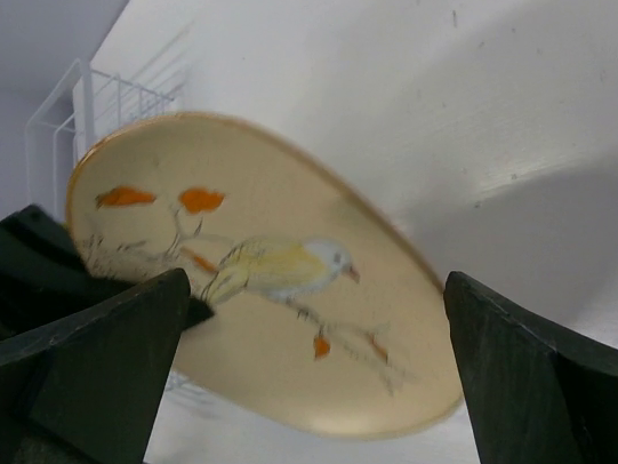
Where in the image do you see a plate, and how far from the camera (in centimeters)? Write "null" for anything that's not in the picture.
288,305, 22.1 centimetres

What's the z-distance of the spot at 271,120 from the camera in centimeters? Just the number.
42.7

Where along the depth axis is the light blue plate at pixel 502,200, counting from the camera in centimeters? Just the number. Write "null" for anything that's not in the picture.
null

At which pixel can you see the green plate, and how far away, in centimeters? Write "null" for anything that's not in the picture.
null

